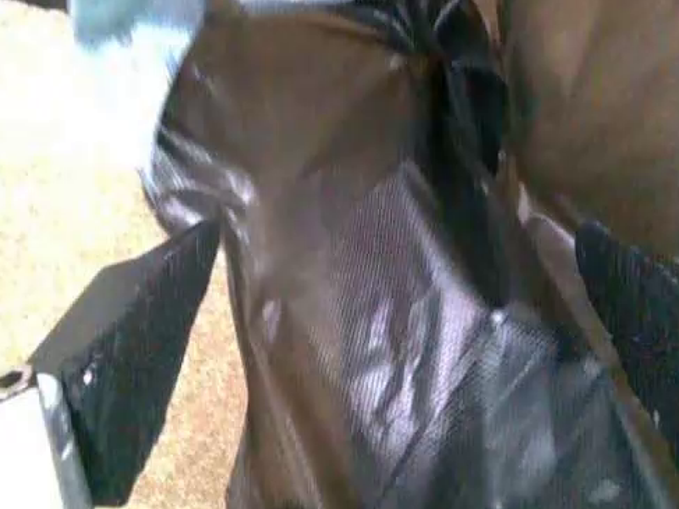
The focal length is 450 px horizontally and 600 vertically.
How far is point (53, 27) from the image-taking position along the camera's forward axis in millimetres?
422

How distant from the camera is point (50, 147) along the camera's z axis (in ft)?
1.27

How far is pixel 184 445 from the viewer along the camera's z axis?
1.149 ft

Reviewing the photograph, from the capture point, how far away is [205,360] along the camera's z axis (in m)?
0.38

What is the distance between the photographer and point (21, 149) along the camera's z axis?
377 mm

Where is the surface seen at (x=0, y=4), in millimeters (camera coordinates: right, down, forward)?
(-304, -169, 410)

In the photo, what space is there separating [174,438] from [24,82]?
0.874ft

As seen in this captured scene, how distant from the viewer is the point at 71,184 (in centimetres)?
38.4

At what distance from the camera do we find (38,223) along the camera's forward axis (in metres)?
0.36

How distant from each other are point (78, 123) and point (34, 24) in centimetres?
8.7

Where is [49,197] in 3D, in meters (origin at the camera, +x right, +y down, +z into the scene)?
(-0.235, -0.035, 0.374)

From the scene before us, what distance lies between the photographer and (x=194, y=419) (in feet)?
1.18

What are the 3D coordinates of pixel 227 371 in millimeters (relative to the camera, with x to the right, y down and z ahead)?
(-91, 72, 378)

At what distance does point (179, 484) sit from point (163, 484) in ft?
0.04

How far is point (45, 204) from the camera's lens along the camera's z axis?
371 millimetres
